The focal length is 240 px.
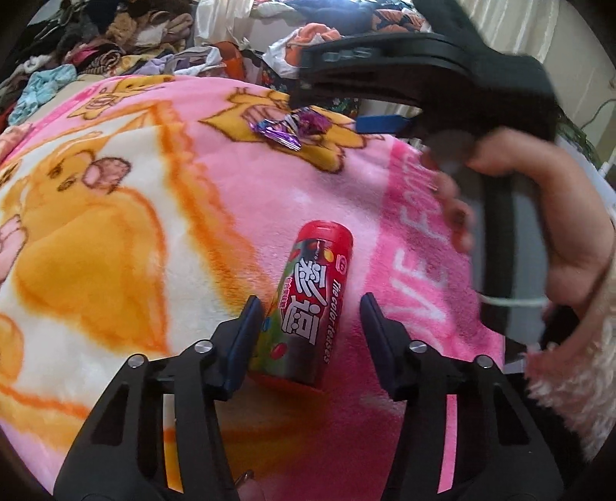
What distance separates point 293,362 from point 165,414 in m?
0.067

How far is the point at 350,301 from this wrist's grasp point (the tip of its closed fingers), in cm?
2.6

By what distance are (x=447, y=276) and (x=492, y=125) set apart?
0.126m

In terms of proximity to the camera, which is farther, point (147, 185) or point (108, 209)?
point (147, 185)

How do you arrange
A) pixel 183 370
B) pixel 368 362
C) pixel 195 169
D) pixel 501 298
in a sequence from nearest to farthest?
pixel 183 370, pixel 501 298, pixel 368 362, pixel 195 169

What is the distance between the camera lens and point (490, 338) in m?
0.137

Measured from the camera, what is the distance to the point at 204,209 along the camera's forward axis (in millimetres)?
145

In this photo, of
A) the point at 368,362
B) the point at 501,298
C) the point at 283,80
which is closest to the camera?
the point at 501,298

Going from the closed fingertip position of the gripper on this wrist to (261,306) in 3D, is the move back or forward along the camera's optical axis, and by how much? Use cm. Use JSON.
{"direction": "back", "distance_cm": 2.4}

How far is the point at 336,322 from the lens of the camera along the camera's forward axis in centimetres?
10.1

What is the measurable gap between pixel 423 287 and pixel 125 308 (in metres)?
0.186

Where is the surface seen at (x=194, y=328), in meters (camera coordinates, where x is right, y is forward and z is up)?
(-0.054, 0.099, -0.040)

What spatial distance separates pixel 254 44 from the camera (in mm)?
1157

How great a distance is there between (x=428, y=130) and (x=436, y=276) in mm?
109

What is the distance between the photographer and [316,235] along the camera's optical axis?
12.5 centimetres

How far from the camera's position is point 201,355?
0.229ft

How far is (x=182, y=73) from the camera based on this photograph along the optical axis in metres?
0.763

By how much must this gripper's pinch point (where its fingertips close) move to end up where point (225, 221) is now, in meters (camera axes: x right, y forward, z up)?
(-0.052, 0.014, 0.050)

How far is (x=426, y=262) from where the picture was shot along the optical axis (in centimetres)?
16.9

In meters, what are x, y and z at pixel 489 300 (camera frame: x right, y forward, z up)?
(0.088, 0.087, -0.027)

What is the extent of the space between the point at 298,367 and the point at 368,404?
0.049m

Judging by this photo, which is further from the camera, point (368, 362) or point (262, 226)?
point (262, 226)

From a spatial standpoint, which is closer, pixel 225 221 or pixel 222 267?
pixel 222 267

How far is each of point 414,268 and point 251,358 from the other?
130 mm

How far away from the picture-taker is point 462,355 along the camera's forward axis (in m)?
0.123

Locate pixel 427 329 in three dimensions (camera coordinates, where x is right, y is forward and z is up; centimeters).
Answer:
(7.7, 13.1, -5.4)

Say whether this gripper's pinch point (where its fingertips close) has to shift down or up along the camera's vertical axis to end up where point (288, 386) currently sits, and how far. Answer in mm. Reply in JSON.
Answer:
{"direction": "down", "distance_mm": 30}
